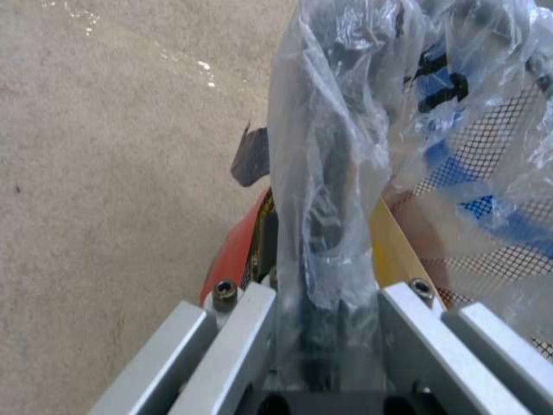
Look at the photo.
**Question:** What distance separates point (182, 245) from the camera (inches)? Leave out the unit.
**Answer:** 15.7

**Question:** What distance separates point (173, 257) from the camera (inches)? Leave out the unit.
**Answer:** 15.3

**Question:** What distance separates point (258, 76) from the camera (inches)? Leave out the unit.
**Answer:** 22.2

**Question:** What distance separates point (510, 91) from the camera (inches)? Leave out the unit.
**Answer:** 5.8

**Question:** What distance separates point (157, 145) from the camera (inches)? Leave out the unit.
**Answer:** 17.3

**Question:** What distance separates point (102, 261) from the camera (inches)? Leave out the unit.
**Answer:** 14.1

